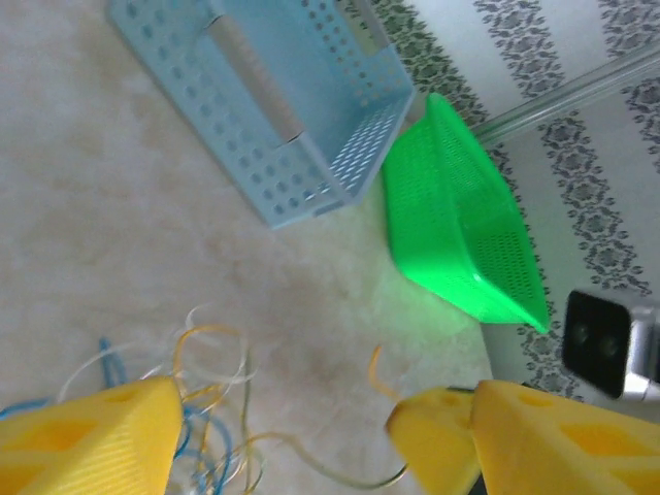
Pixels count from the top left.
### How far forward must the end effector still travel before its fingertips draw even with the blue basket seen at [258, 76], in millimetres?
The forward offset of the blue basket seen at [258, 76] from the gripper's fingertips along the gripper's pointing direction is 193 millimetres.

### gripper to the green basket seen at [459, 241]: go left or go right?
Horizontally, the green basket seen at [459, 241] is offset from the gripper to the right.

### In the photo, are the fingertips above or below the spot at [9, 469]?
In the photo, the fingertips are above the spot at [9, 469].

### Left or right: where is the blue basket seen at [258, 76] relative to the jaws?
In the photo, the blue basket seen at [258, 76] is found to the left of the gripper.

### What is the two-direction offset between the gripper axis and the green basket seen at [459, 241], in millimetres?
The in-plane displacement from the gripper axis to the green basket seen at [459, 241] amounts to 133 millimetres right and 98 millimetres down.

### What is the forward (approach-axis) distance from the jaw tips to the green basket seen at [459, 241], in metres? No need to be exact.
The gripper's remaining advance to be level with the green basket seen at [459, 241] is 0.30 metres.

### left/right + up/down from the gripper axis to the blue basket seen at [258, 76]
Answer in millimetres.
The sideways and vertical offset from the gripper's axis to the blue basket seen at [258, 76] is 41 millimetres left and 59 millimetres up.

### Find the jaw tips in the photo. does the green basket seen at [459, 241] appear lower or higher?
The green basket seen at [459, 241] is higher in the photo.

